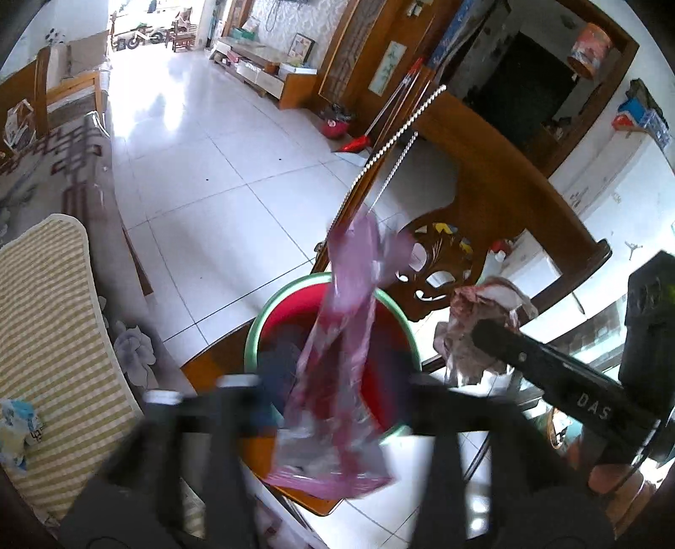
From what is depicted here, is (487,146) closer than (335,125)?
Yes

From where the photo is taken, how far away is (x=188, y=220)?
1.097 metres

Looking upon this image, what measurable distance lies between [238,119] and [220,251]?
131.1 centimetres

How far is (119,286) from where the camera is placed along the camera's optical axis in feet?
0.619

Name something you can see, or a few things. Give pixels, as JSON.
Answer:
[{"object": "striped cushion", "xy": [55, 338]}, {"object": "pink see-through plastic bag", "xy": [341, 354]}]

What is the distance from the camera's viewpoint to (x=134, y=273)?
0.219 m

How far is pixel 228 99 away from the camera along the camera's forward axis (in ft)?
6.239

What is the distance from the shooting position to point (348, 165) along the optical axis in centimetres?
179.4

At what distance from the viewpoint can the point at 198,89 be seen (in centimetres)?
189.3

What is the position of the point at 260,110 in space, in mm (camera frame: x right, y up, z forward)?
(-654, 1342, 1912)

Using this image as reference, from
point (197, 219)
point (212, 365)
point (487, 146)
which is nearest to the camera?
point (487, 146)

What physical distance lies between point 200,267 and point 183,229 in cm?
22.8

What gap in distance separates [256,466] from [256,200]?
122.7 cm

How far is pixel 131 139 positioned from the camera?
1255 mm

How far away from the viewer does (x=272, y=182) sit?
1.437m

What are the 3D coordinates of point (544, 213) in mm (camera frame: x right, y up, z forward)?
(309, 76, 287)

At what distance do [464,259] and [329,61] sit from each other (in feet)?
7.465

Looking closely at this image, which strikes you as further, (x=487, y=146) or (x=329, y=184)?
(x=329, y=184)
